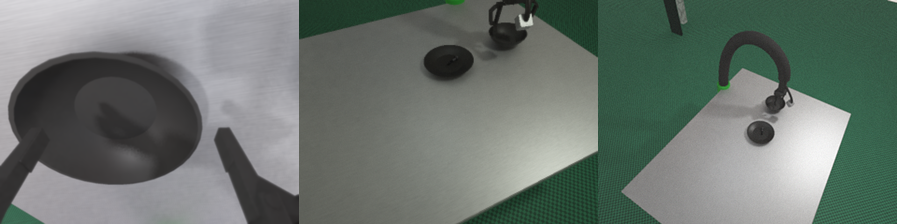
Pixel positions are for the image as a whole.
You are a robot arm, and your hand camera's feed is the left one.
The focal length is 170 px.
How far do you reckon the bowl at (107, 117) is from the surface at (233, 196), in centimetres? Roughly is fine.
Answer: around 25cm
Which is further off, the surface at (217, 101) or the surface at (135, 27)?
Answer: the surface at (217, 101)
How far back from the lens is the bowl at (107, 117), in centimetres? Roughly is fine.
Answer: around 15cm
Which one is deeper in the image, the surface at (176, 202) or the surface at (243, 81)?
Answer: the surface at (176, 202)
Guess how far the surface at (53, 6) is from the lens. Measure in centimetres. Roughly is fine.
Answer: around 10cm
